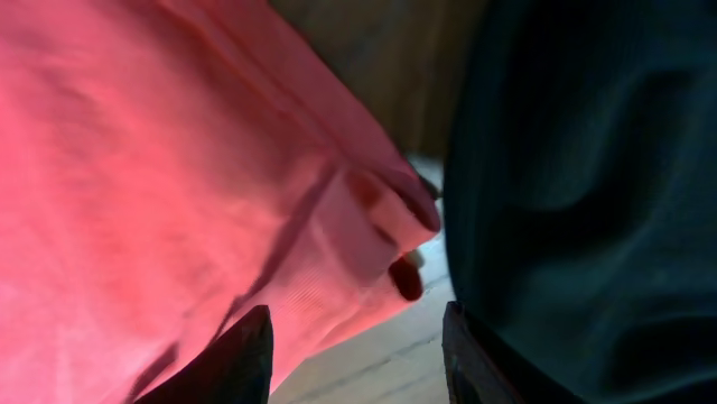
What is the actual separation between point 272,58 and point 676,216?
11.5 cm

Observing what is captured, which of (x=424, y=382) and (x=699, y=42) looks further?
(x=424, y=382)

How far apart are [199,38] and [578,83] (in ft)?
0.300

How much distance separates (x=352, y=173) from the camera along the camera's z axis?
10.6cm

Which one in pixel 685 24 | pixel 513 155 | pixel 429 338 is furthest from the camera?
pixel 429 338

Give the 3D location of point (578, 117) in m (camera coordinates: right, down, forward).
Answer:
(0.048, -0.018, 0.077)

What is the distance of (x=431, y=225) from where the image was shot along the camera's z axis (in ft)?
0.344

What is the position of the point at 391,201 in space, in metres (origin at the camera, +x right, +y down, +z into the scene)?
(0.010, 0.000, 0.104)

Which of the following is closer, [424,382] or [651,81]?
[651,81]

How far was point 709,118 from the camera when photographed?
82 millimetres

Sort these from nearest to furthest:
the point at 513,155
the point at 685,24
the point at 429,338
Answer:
the point at 685,24 < the point at 513,155 < the point at 429,338

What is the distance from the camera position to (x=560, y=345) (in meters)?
0.100

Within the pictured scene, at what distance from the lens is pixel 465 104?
3.58 inches

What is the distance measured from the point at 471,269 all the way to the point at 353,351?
7.3 cm

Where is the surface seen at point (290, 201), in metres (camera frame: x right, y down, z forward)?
(-0.020, 0.000, 0.112)

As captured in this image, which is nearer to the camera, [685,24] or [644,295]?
[685,24]

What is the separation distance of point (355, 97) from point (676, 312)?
0.373 feet

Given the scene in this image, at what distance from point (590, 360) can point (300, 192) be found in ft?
0.320

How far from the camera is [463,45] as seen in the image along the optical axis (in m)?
0.090

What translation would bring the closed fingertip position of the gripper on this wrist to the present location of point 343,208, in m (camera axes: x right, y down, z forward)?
(-0.003, -0.033, 0.013)

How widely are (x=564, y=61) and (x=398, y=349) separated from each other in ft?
0.374

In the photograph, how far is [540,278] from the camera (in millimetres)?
94

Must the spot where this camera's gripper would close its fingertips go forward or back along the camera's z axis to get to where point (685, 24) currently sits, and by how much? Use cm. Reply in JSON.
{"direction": "back", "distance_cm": 3.4}

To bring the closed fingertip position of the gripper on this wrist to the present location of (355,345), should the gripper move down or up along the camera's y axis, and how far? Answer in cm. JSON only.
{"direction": "down", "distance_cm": 2.3}

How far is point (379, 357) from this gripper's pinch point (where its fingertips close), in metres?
0.060

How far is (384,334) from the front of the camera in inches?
5.54

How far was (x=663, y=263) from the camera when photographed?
10.2 centimetres
